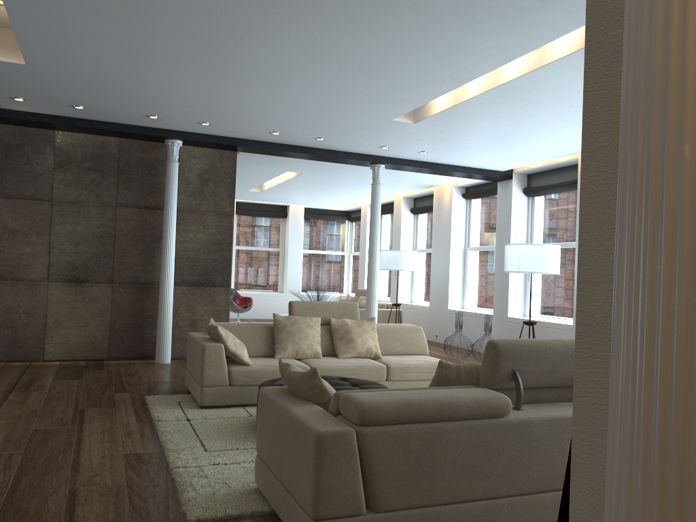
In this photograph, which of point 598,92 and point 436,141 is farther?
point 436,141

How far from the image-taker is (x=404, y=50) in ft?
15.3

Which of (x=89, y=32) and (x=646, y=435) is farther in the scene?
(x=89, y=32)

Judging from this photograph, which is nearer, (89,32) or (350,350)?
(89,32)

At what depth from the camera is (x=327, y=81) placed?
551 cm

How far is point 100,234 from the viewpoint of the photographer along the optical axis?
7761 mm

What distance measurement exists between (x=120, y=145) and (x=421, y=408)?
6491 mm

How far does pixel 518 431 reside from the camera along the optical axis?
290 cm

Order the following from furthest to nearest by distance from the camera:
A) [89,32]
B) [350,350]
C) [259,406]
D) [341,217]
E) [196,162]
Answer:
[341,217] → [196,162] → [350,350] → [89,32] → [259,406]

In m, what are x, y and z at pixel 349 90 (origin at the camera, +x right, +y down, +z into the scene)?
(0.01, -1.62, 5.75)

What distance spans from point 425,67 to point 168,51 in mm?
2111

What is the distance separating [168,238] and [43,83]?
2.45m

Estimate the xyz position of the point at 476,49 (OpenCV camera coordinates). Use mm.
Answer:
(980, -1610, 4585)

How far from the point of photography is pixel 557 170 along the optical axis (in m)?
9.19

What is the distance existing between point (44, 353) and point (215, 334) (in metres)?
3.43

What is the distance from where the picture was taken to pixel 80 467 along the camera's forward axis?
368cm

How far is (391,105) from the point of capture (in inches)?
243

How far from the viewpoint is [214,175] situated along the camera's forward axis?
27.3 feet

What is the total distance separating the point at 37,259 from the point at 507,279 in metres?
6.82

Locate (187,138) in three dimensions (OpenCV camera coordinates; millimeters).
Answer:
(-2062, -1580, 7765)

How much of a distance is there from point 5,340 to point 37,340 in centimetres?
35

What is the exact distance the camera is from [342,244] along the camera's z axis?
16759 mm

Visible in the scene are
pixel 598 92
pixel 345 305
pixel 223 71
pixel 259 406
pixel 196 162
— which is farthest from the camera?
pixel 196 162
